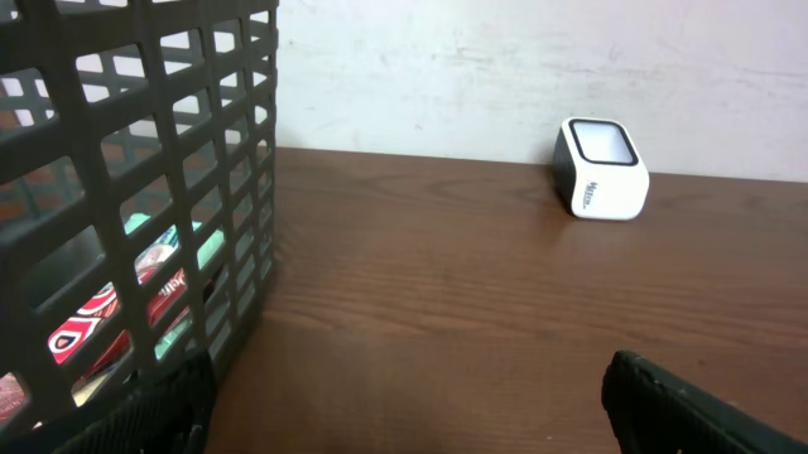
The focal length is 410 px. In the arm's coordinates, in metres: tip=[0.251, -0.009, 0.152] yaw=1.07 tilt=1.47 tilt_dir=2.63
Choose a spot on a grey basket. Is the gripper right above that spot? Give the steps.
Grey basket: pixel (167, 119)
Going straight down, the gripper lands: below the picture
Offset right in the picture ≈ -0.090 m
Offset up in the picture ≈ 0.084 m
Picture right, in the arm's axes = (cos(yaw), sin(yaw)) = (cos(1.07), sin(1.07)) = (0.480, 0.877)
Picture up, in the arm's axes = (-sin(yaw), cos(yaw)) = (-0.877, 0.480)
Move = offset right · picture right + offset up · picture up = -0.090 · (0.480, 0.877) + 0.084 · (-0.877, 0.480) = (-0.117, -0.039) m
Goal = tip + move = (0.251, -0.009) + (-0.117, -0.039) = (0.134, -0.048) m
Distance to move = √((-0.117)² + (-0.039)²) = 0.123 m
Lined up (within 0.02 m)? 0.123 ≥ 0.02, so no
